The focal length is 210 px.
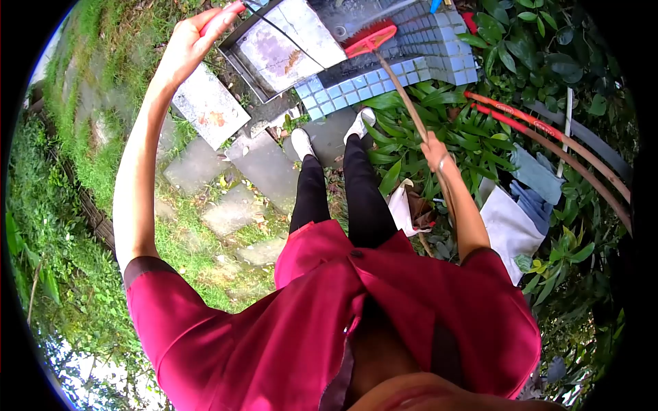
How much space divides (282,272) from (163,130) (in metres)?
1.36

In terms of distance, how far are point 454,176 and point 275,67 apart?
675 millimetres

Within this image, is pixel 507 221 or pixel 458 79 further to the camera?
pixel 507 221

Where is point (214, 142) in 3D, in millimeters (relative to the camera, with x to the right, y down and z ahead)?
(-697, -384, 1110)

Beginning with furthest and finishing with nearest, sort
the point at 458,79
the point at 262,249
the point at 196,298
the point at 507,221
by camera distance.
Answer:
the point at 262,249
the point at 507,221
the point at 458,79
the point at 196,298

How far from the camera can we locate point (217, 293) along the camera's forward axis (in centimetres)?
222.8

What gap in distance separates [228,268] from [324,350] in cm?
219.3

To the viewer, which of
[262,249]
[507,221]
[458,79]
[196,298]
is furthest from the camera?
[262,249]

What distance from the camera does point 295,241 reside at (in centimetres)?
52.9

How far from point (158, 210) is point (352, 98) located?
6.359ft

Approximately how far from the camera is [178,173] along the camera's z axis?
1250 millimetres

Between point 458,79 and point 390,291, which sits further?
point 458,79

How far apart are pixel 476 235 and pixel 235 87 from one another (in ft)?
4.00

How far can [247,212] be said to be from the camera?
4.731 ft

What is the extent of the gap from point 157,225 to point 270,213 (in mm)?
1222

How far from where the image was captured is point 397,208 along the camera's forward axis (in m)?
0.95

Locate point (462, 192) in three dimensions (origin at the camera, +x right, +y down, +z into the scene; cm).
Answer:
(27.5, -2.7, 36.6)

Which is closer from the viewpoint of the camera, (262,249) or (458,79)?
(458,79)

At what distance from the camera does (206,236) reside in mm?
1617

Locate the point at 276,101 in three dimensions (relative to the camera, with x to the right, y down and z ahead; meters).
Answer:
(-0.268, -0.542, 0.979)

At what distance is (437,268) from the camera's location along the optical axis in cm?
23.6

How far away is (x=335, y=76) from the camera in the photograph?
2.765 feet

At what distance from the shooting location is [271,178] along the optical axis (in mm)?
1256
